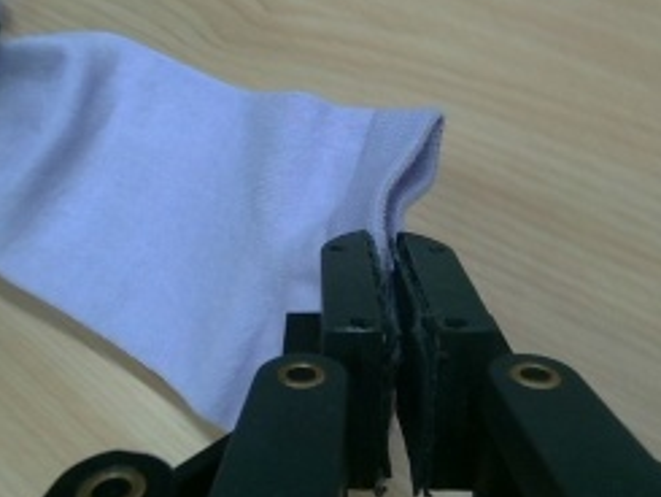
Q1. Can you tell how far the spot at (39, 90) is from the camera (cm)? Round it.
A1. I'd say 19 centimetres.

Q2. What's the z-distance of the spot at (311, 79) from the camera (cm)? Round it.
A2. The depth is 22 centimetres.

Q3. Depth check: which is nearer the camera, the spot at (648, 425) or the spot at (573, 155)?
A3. The spot at (648, 425) is closest.

